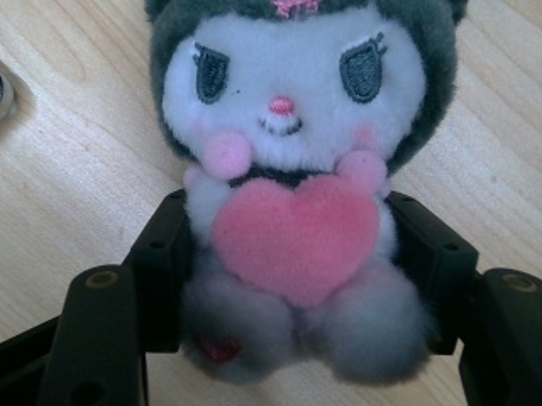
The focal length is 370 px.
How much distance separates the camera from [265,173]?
0.073m

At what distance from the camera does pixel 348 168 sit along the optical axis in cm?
7.0

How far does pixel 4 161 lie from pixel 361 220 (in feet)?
0.379

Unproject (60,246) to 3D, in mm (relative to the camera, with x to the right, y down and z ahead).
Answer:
(-72, 15, 121)

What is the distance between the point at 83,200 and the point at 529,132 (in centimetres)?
15.3

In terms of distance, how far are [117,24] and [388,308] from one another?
11.4 cm

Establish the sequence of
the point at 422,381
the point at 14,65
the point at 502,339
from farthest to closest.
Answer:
1. the point at 422,381
2. the point at 14,65
3. the point at 502,339

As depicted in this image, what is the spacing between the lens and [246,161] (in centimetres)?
7.1

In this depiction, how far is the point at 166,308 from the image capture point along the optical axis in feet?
0.241

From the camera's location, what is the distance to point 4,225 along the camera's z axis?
0.119 meters

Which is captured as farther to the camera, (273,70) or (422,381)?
(422,381)

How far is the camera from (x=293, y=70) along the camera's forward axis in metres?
0.066

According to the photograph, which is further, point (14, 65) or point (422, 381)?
point (422, 381)

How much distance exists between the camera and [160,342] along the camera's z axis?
7.6cm

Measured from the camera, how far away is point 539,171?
0.430ft

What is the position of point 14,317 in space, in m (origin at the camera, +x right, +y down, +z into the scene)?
(-0.089, 0.040, 0.122)

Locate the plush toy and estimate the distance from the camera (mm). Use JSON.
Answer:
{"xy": [297, 170], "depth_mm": 71}

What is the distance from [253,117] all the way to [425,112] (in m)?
0.033
